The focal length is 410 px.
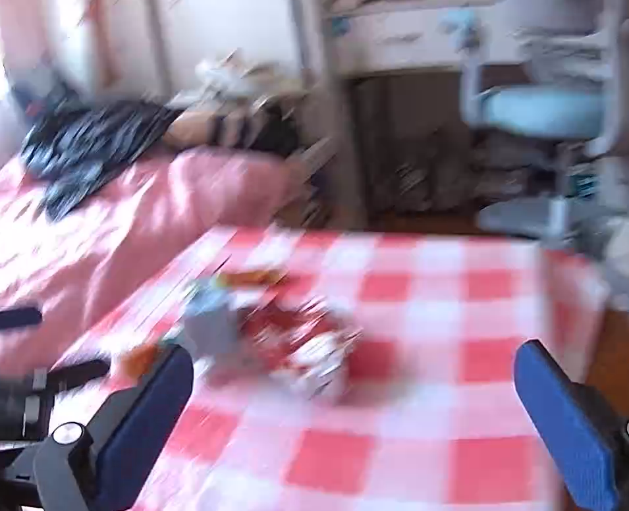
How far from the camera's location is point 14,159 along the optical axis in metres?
1.158

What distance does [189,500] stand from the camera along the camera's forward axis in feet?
0.778

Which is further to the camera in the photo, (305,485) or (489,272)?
(489,272)

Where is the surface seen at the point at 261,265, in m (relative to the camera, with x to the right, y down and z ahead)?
(-0.066, 0.012, 0.509)

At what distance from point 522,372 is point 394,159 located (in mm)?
1461

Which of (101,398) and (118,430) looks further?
(101,398)

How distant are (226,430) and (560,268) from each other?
15.34 inches

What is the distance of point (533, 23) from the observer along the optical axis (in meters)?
0.527

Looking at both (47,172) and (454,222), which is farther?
(454,222)

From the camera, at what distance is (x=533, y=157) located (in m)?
1.313

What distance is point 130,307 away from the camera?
474mm

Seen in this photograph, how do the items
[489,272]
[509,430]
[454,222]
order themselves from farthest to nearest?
[454,222]
[489,272]
[509,430]

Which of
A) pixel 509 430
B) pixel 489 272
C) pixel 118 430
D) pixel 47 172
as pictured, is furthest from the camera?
pixel 47 172

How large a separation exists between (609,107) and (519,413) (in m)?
0.521

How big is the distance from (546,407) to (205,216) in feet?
2.100

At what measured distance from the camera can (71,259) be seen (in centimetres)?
51.4

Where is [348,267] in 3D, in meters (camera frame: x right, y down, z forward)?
(0.039, 0.014, 0.469)

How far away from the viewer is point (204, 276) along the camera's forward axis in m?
0.511

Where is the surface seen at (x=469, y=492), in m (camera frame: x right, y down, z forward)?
(0.091, 0.147, 0.205)

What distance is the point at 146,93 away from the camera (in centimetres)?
139.2

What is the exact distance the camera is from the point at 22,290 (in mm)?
455

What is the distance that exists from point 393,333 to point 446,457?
14.1 cm

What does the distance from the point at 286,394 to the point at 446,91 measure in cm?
154.1
